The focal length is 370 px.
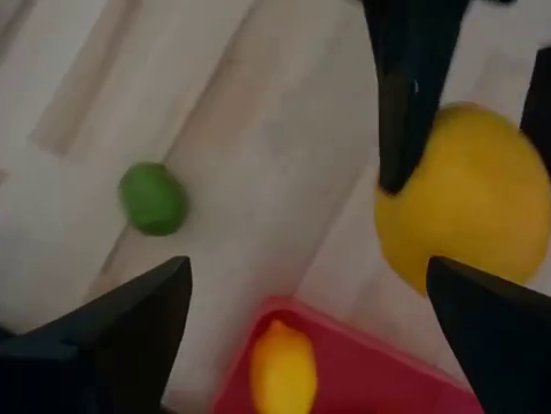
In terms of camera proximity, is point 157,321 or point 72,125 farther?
point 72,125

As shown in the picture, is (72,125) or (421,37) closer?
(421,37)

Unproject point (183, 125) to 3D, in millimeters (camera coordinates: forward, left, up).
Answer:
(286, 70, 62)

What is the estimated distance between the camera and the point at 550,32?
0.31m

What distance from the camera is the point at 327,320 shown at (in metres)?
0.29

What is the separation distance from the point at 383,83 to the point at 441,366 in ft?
0.89

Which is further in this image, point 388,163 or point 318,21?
point 318,21

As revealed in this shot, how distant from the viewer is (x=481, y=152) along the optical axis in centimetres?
11.9

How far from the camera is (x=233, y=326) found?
0.950 ft

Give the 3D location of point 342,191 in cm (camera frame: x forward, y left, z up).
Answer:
(29.7, -5.4, 1.2)

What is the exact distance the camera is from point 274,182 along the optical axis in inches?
11.51

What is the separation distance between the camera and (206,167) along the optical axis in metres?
0.29

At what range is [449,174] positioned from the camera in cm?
11.9

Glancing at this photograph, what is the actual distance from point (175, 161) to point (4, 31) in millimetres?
154

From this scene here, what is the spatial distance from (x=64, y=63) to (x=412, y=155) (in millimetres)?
270

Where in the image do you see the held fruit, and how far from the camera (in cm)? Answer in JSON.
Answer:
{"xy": [468, 207], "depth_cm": 11.7}

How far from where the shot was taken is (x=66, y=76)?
0.28 m

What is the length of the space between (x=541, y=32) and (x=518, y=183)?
28.2 centimetres
